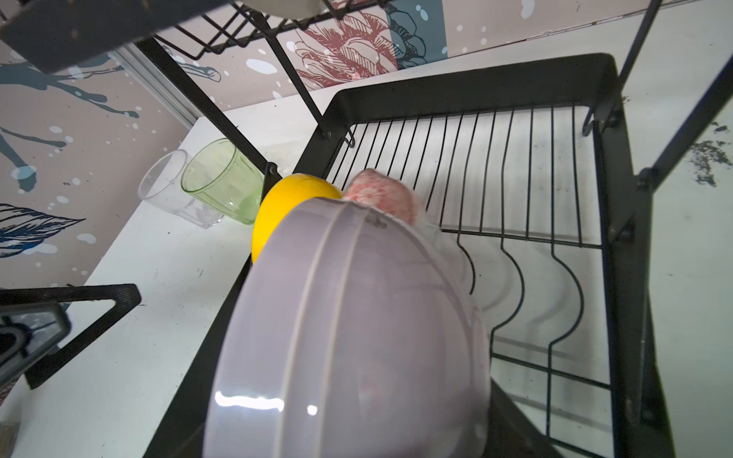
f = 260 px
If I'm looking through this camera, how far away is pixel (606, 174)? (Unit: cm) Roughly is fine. 20
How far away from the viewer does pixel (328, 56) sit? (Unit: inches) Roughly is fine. 19
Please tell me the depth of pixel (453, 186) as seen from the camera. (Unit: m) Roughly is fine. 0.28
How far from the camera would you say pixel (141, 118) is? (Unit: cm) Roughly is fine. 60
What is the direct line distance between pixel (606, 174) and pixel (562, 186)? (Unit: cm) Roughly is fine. 4
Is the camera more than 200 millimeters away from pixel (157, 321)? yes
